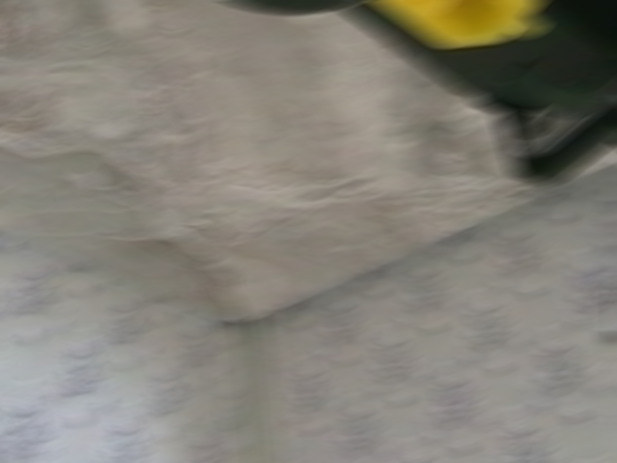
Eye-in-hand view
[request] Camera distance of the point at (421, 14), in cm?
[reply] About 12.9 cm
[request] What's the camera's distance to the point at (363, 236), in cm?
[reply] About 70.1 cm
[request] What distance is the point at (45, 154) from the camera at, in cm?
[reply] About 51.3 cm
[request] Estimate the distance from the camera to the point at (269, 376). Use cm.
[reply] About 85.9 cm
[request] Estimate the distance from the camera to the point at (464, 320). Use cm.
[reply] About 74.4 cm
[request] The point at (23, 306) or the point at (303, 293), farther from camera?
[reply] The point at (303, 293)
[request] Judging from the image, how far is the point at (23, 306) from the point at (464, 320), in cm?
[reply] About 45.2 cm
